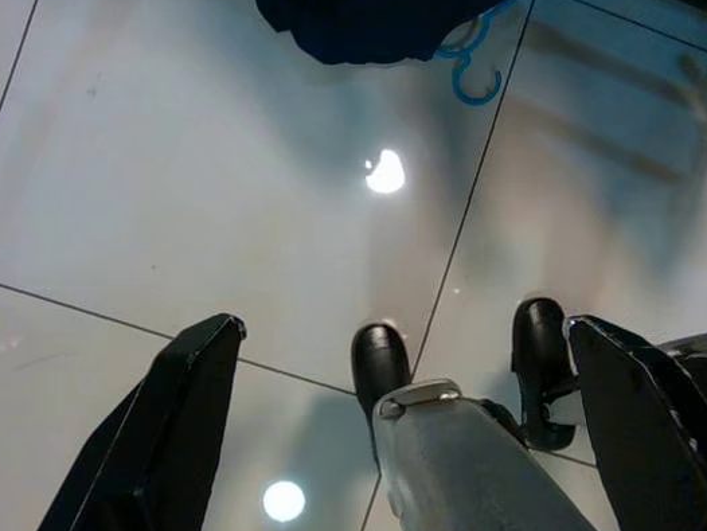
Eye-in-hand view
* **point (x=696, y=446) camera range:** 7.1 cm
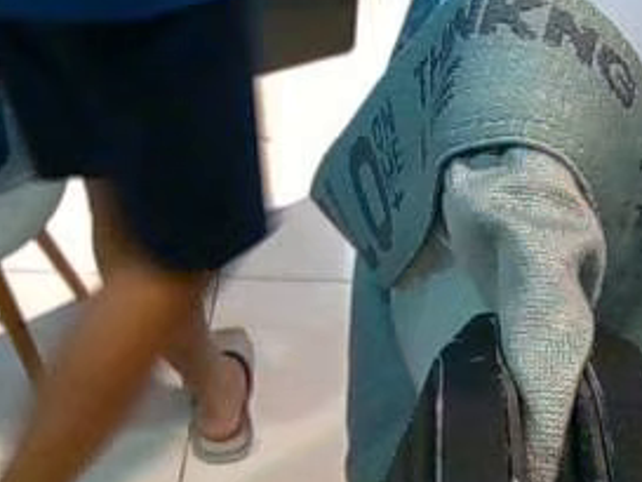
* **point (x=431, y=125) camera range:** 12.4 cm
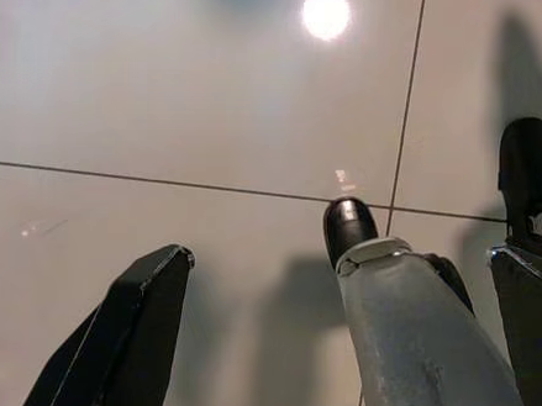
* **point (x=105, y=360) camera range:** 7.6 cm
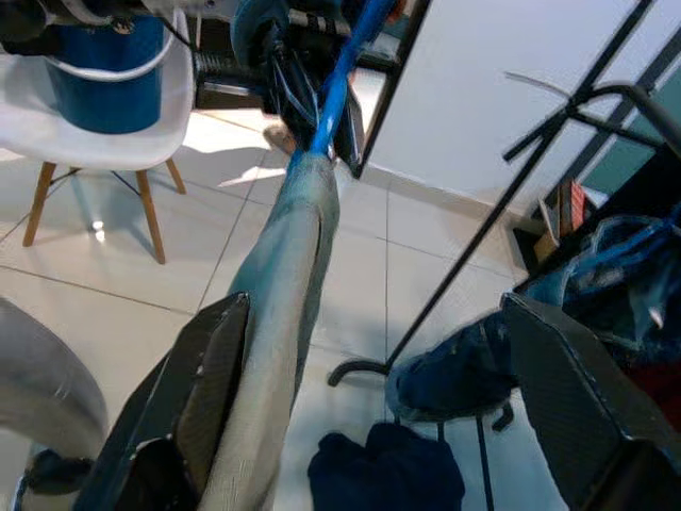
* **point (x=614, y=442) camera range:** 6.6 cm
